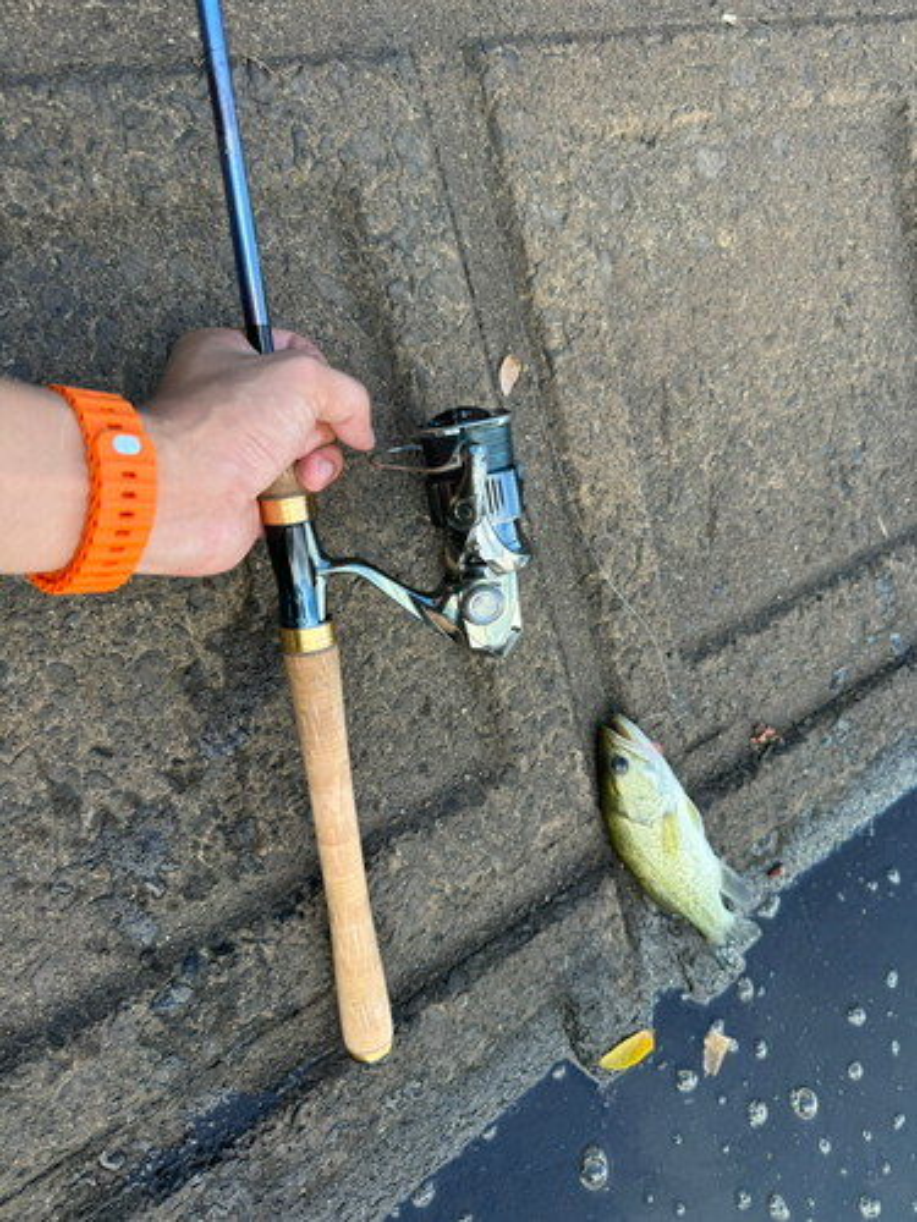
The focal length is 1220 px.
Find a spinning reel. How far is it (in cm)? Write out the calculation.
Pixel: (468, 541)
Opposite edges: (282, 631), (522, 487)
Apparent size = √((522 − 282)² + (631 − 487)²) = 280 px
Actual size ≈ 11.5 cm
Depth = focal length × actual size ÷ apparent size = 1220 × 11.5 ÷ 280 = 50.1 cm
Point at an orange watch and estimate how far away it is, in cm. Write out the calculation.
Pixel: (108, 497)
Opposite edges: (99, 592), (118, 397)
Apparent size = √((118 − 99)² + (592 − 397)²) = 196 px
Actual size ≈ 6.7 cm
Depth = focal length × actual size ÷ apparent size = 1220 × 6.7 ÷ 196 = 41.7 cm
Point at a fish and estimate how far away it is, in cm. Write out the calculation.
Pixel: (668, 837)
Opposite edges: (602, 727), (732, 942)
Apparent size = √((732 − 602)² + (942 − 727)²) = 251 px
Actual size ≈ 12.7 cm
Depth = focal length × actual size ÷ apparent size = 1220 × 12.7 ÷ 251 = 61.7 cm
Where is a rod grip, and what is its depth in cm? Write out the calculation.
Pixel: (338, 851)
Opposite edges: (309, 656), (372, 1057)
Apparent size = √((372 − 309)² + (1057 − 656)²) = 406 px
Actual size ≈ 16.4 cm
Depth = focal length × actual size ÷ apparent size = 1220 × 16.4 ÷ 406 = 49.3 cm
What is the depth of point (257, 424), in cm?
44.3
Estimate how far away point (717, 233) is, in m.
0.665
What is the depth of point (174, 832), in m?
0.514
